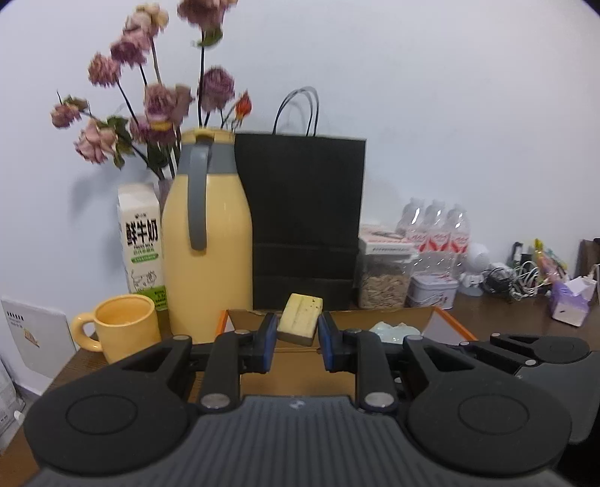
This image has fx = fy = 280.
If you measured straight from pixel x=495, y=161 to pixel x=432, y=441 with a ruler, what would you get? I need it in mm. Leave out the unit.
813
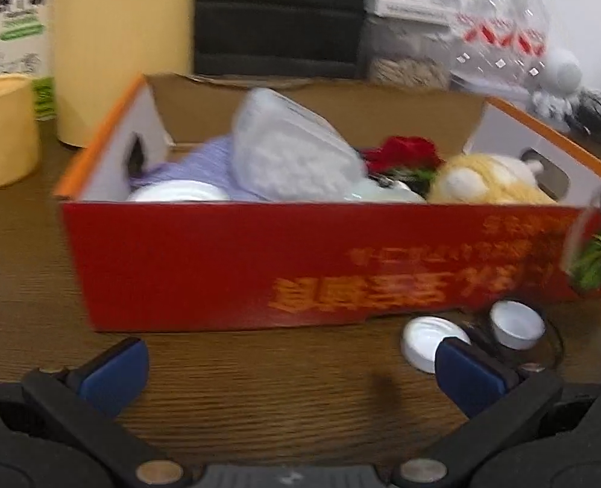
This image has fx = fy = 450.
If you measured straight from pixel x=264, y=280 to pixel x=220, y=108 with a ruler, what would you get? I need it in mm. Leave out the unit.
227
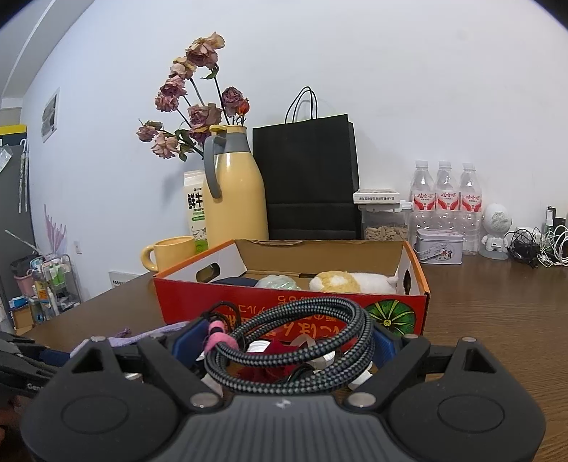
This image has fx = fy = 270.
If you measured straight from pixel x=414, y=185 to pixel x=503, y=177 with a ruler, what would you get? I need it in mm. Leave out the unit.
267
